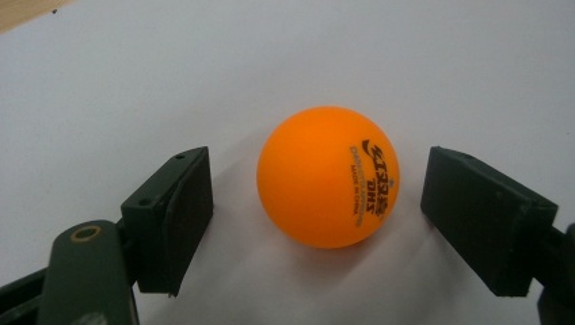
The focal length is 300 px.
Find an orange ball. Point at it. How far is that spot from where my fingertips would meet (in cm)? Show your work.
Where the fingertips would meet: at (313, 167), depth ≈ 11.2 cm
Orange ball: at (328, 167), depth ≈ 7.0 cm
Ahead = object depth - fingertip depth = 7.0 - 11.2 = -4.2 cm
Right of the fingertips ≈ 0.0 cm
Down from the fingertips ≈ -0.1 cm
Distance = √(ahead² + right² + down²) = √((-4.2)² + 0.0² + (-0.1)²) = 4.2 cm
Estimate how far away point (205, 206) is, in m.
0.092
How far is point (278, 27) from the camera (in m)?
0.144
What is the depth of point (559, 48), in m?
0.134
